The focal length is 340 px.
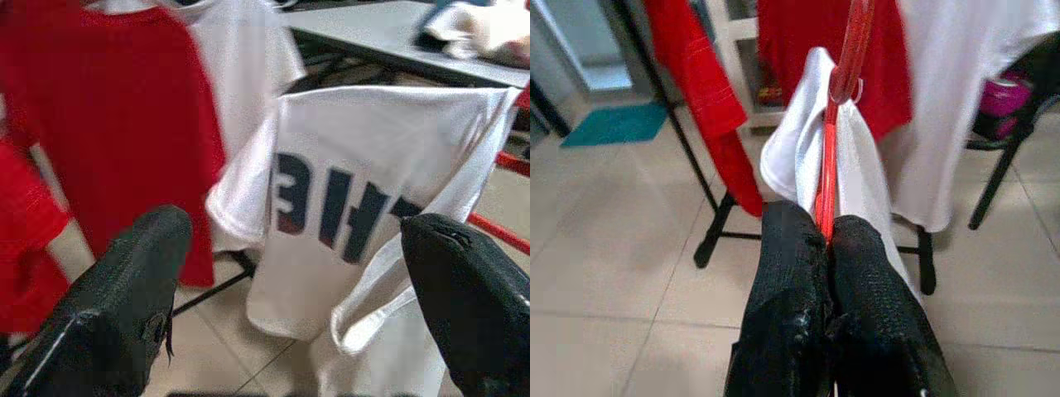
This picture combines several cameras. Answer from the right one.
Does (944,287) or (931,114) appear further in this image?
(944,287)

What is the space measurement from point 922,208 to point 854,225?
78.3 cm

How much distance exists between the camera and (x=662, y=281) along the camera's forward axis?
999mm

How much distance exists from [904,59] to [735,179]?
1.509 ft

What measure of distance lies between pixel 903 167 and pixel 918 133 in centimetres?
10.5

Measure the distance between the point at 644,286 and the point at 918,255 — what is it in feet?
2.658

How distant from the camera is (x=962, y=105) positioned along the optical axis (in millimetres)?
581

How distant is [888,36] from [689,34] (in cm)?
32.1

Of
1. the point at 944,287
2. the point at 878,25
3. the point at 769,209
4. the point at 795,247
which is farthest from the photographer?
the point at 944,287

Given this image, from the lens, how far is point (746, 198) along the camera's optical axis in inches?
32.90

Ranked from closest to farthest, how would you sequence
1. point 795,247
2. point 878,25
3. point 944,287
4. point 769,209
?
point 795,247
point 769,209
point 878,25
point 944,287

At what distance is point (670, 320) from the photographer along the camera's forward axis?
0.913 m

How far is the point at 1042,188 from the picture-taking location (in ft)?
3.255

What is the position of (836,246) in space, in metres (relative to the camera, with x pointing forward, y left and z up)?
(0.075, -0.009, -0.011)

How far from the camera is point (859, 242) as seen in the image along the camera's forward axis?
0.243 feet

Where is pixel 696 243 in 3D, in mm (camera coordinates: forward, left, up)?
(1075, 321, -156)

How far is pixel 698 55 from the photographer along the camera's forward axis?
561 mm

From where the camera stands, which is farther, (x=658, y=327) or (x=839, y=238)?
(x=658, y=327)

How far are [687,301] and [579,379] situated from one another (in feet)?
1.024

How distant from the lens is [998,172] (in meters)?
0.778

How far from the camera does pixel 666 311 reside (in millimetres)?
931

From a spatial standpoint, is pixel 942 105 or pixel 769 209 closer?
pixel 769 209

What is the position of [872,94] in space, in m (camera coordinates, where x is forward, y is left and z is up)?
(0.560, -0.133, 0.173)
